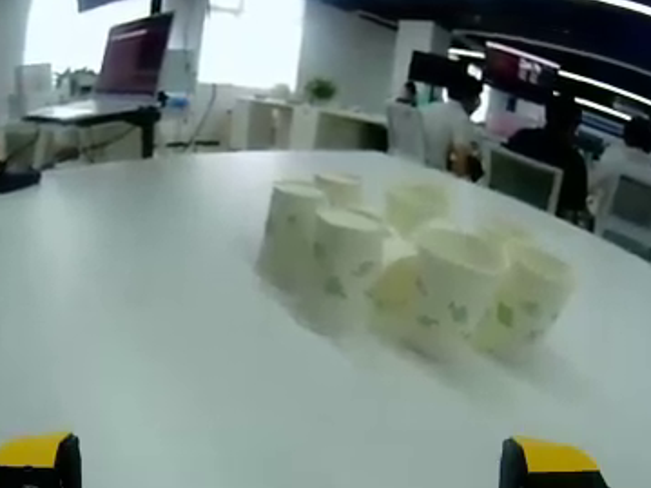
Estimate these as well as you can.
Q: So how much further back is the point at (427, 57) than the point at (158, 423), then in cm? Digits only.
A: 356.2
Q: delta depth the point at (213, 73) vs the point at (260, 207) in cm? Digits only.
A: 375.0
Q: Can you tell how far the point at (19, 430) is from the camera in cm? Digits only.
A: 13.9
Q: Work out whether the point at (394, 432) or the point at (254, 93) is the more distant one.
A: point at (254, 93)
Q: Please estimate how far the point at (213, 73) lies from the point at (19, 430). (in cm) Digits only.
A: 485.9
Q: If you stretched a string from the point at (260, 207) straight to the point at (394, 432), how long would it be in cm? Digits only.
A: 39.6
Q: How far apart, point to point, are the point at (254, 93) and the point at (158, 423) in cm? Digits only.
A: 503.6
